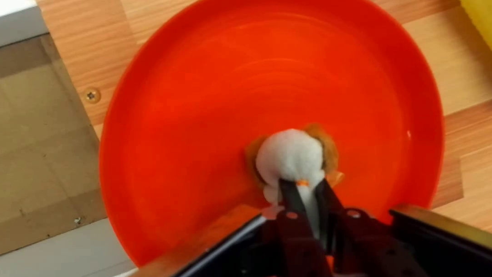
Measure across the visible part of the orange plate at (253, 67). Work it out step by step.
Real size ≈ 17.6 cm
Edges: (101, 145), (435, 85)
Apparent size = √((435 − 101)² + (145 − 85)²) = 339 px
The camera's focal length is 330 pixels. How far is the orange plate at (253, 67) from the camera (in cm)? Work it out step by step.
Distance from the camera = focal length × real size ÷ apparent size = 330 × 17.6 ÷ 339 = 17.1 cm
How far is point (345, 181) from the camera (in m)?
0.21
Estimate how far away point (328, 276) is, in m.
0.09
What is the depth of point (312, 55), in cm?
18.1
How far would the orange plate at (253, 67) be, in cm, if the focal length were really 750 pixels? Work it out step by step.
Distance from the camera = focal length × real size ÷ apparent size = 750 × 17.6 ÷ 339 = 38.9 cm
